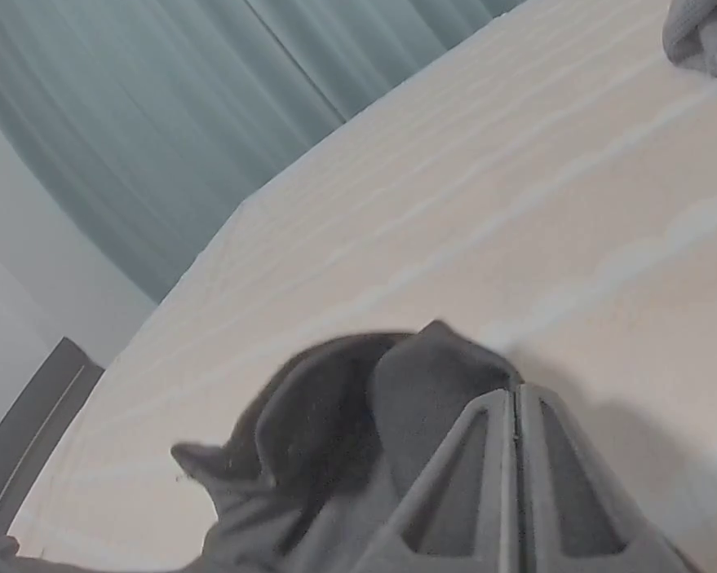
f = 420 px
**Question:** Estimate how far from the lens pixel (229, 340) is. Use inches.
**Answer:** 16 inches or so.

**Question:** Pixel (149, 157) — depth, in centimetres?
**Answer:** It's roughly 176 centimetres from the lens.

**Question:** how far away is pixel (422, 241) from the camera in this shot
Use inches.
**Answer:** It's 10 inches away.

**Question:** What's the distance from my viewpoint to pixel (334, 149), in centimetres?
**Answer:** About 81 centimetres from the camera.

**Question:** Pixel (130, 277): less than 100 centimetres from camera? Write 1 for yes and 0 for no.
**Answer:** 0

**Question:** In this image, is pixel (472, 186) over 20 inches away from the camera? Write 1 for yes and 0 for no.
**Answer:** 0

